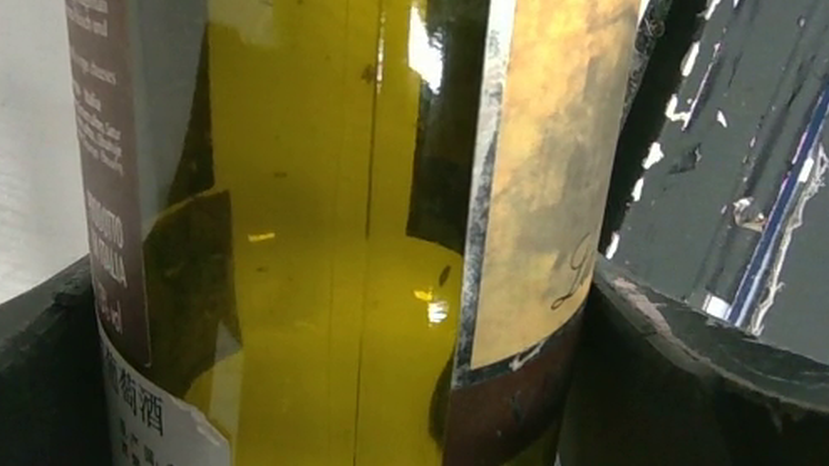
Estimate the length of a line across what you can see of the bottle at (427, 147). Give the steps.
True span ≈ 6.4 cm
Edge pixels: (82, 147), (613, 147)
Span in pixels = 613 − 82 = 531 px
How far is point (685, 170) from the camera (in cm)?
24.4
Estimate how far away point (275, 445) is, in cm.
8.5
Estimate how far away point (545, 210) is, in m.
0.083
